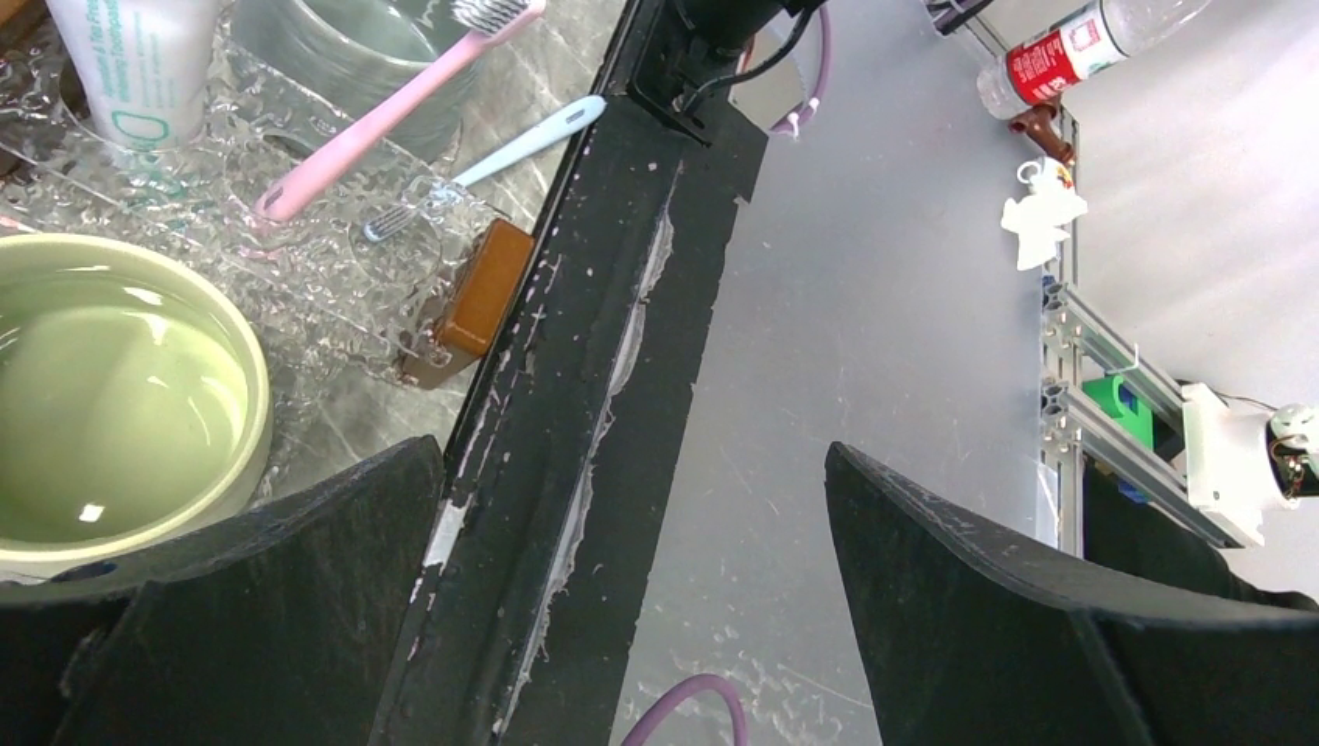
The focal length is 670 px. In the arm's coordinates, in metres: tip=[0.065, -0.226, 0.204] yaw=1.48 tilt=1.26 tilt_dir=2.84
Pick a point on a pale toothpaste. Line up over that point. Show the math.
Pale toothpaste: at (142, 70)
Going straight down, the gripper lands at: (409, 521)
Error right in the picture: about -0.117 m
Error up in the picture: about 0.117 m
Picture right, in the arm's axes = (cos(yaw), sin(yaw)) = (cos(1.48), sin(1.48)) = (0.091, 0.996)
Picture up, in the arm's axes = (-sin(yaw), cos(yaw)) = (-0.996, 0.091)
Move = error right * picture right + error up * picture up = -0.117 * (0.091, 0.996) + 0.117 * (-0.996, 0.091) = (-0.127, -0.106) m
Target = tip + move = (0.065, -0.226) + (-0.127, -0.106) = (-0.062, -0.332) m
Length of the move = sqrt((-0.127)^2 + (-0.106)^2) = 0.165 m
Lined up before the move (within 0.02 m)? 0.165 >= 0.02, so no
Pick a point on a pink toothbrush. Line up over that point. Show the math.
Pink toothbrush: at (389, 109)
Going straight down, the gripper lands at: (409, 521)
Error right in the picture: about -0.050 m
Error up in the picture: about 0.119 m
Picture right, in the arm's axes = (cos(yaw), sin(yaw)) = (cos(1.48), sin(1.48)) = (0.091, 0.996)
Picture up, in the arm's axes = (-sin(yaw), cos(yaw)) = (-0.996, 0.091)
Move = error right * picture right + error up * picture up = -0.050 * (0.091, 0.996) + 0.119 * (-0.996, 0.091) = (-0.123, -0.039) m
Target = tip + move = (0.065, -0.226) + (-0.123, -0.039) = (-0.058, -0.265) m
Length of the move = sqrt((-0.123)^2 + (-0.039)^2) = 0.129 m
Lined up before the move (within 0.02 m)? 0.129 >= 0.02, so no
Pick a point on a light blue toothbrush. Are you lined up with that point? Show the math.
Light blue toothbrush: at (520, 143)
Going straight down, the gripper lands at: (409, 521)
Error right in the picture: about 0.034 m
Error up in the picture: about 0.212 m
Picture right, in the arm's axes = (cos(yaw), sin(yaw)) = (cos(1.48), sin(1.48)) = (0.091, 0.996)
Picture up, in the arm's axes = (-sin(yaw), cos(yaw)) = (-0.996, 0.091)
Move = error right * picture right + error up * picture up = 0.034 * (0.091, 0.996) + 0.212 * (-0.996, 0.091) = (-0.208, 0.053) m
Target = tip + move = (0.065, -0.226) + (-0.208, 0.053) = (-0.143, -0.173) m
Length of the move = sqrt((-0.208)^2 + 0.053^2) = 0.215 m
Lined up (within 0.02 m)? 0.215 >= 0.02, so no
